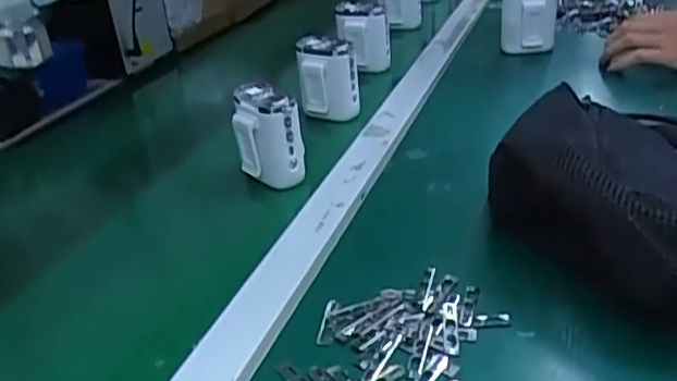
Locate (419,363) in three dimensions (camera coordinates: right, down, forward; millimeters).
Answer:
(48, 102, 403)

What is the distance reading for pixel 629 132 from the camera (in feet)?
1.670

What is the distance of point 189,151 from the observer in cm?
105.5

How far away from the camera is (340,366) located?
40.5 cm

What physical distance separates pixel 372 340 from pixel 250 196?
0.273 meters

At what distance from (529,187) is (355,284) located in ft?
0.499

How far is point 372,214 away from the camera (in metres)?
0.589

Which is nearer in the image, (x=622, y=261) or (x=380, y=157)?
(x=622, y=261)

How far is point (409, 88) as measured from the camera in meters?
0.806

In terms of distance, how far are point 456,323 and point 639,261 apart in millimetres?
114

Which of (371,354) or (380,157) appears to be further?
(380,157)

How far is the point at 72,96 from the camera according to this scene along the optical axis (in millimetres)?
888

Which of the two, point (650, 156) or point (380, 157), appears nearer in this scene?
point (650, 156)

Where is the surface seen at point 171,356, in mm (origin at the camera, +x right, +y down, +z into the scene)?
(-188, 187, 767)

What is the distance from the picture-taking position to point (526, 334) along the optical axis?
41.8 centimetres

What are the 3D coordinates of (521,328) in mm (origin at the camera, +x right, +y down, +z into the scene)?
(114, 85, 422)

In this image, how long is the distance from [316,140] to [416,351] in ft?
1.248

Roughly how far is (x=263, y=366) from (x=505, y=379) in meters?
0.142

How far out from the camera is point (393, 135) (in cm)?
69.0

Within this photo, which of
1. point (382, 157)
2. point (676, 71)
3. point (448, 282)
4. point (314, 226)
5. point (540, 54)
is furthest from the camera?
point (540, 54)

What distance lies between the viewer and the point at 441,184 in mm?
599

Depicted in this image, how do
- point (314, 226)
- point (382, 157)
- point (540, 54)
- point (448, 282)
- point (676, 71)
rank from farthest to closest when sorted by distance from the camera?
point (540, 54)
point (676, 71)
point (382, 157)
point (314, 226)
point (448, 282)

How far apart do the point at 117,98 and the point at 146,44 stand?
94mm
